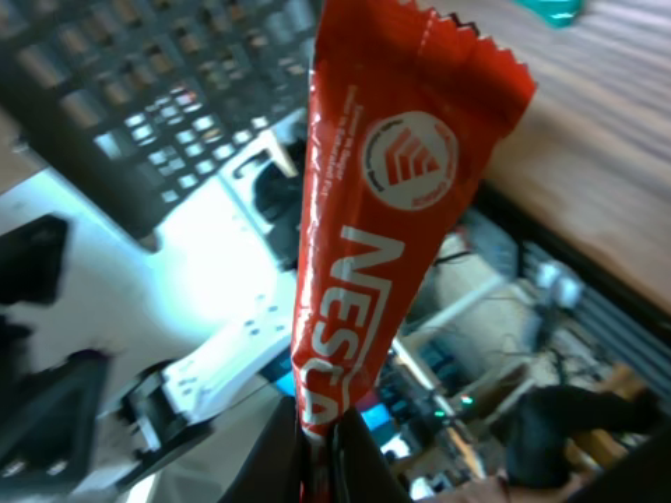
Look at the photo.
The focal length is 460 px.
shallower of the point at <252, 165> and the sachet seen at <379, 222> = sachet seen at <379, 222>
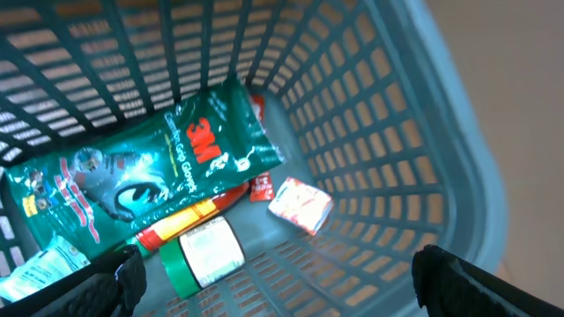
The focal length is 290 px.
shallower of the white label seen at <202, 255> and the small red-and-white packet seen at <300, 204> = white label
